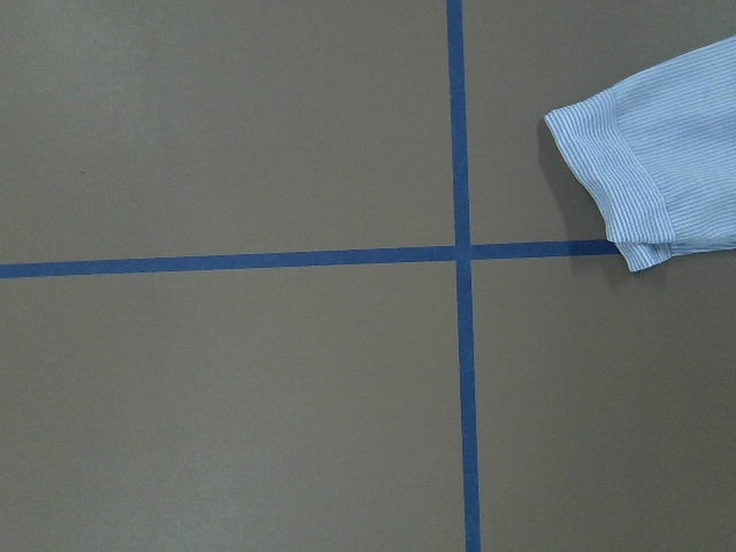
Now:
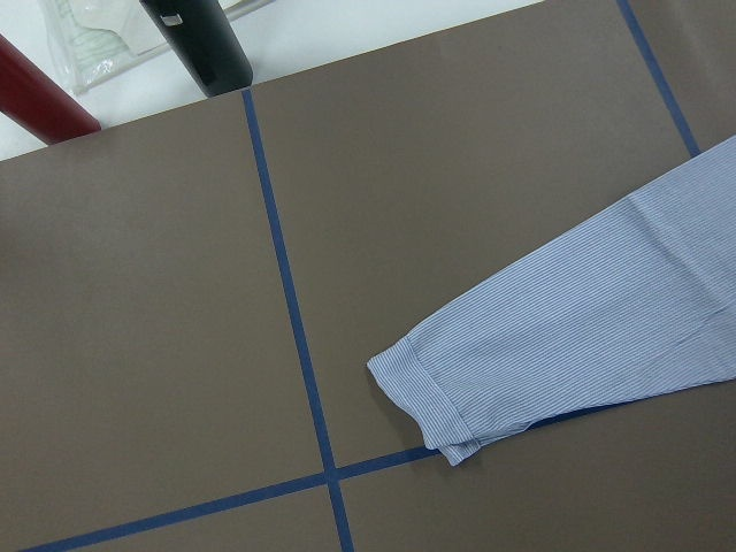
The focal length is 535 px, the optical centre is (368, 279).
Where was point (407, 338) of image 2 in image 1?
[612, 92]
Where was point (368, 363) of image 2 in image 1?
[547, 117]
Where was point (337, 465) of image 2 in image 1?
[473, 241]
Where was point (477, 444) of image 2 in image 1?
[668, 252]
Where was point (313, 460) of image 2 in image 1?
[443, 229]
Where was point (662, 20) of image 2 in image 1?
out of view
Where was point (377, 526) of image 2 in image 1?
[510, 323]
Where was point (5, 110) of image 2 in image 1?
out of view
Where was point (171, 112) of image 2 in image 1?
out of view
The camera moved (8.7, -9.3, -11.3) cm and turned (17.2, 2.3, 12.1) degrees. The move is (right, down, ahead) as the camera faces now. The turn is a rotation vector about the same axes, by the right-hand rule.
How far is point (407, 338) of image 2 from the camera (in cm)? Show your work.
In image 1: (612, 92)
Lens distortion: small
Corrected for the turn = (612, 92) rotated by (-17.2, -2.3, -12.1) degrees = (547, 220)
Parallax in x = 547 - 407 = 140 px
Pixels from centre = 547 - 368 = 179 px
Depth = (focal length * move right - pixels from centre * move ahead) / parallax = (535 * 8.7 - 179 * (-11.3)) / 140 = (4654.5 - (-2022.7)) / 140 = 6677.2 / 140 = 47.7 cm
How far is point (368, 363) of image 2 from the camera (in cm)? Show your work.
In image 1: (547, 117)
Lens distortion: small
Corrected for the turn = (547, 117) rotated by (-17.2, -2.3, -12.1) degrees = (496, 253)
Parallax in x = 496 - 368 = 128 px
Pixels from centre = 496 - 368 = 128 px
Depth = (focal length * move right - pixels from centre * move ahead) / parallax = (535 * 8.7 - 128 * (-11.3)) / 128 = (4654.5 - (-1446.4)) / 128 = 6100.9 / 128 = 47.7 cm
